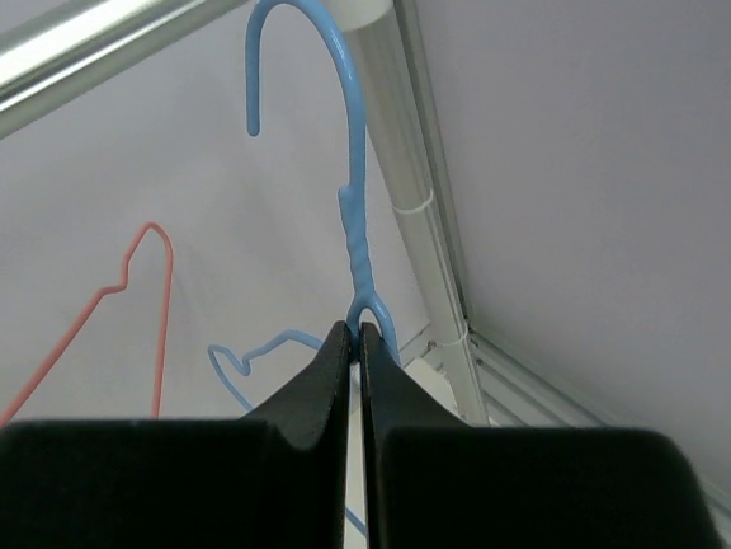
Depth estimate for pixel (611, 168), please. (Unit: mm)
349 millimeters.
depth of pixel (321, 365)
(Unit: mm)
113 millimeters.
How far off is pixel (496, 353) from whoever took this picture, in mm?
636 millimeters.
